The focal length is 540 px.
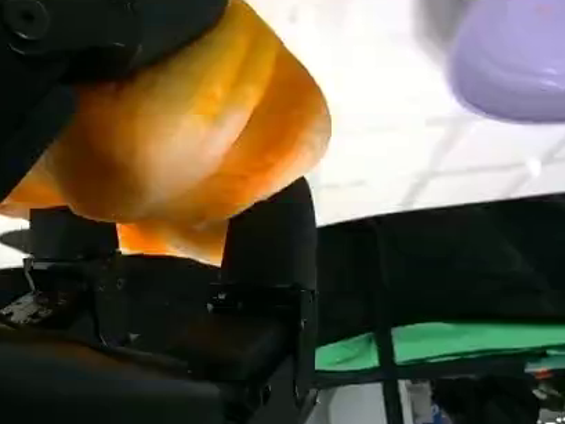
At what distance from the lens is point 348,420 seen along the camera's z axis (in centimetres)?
159.7

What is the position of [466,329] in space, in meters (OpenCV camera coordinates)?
(0.249, 0.161, 0.752)

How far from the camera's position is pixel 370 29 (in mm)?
235

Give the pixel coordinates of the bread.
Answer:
[192, 123]

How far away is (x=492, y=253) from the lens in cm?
76.8

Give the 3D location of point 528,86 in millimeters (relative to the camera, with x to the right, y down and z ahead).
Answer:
(117, -60, 275)

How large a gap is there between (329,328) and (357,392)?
0.97 m

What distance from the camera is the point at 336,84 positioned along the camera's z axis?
0.27 m

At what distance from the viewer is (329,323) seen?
0.73 m

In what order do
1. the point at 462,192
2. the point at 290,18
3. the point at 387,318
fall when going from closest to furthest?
1. the point at 290,18
2. the point at 462,192
3. the point at 387,318

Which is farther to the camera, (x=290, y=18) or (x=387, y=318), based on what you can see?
(x=387, y=318)

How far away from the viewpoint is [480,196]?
472 mm

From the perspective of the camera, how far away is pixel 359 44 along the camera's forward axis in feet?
0.80

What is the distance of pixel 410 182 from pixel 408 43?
0.592 ft

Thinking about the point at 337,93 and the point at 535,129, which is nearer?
the point at 337,93

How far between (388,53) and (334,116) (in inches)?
2.22

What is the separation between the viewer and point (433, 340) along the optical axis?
780 millimetres

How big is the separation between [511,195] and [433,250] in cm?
29.8
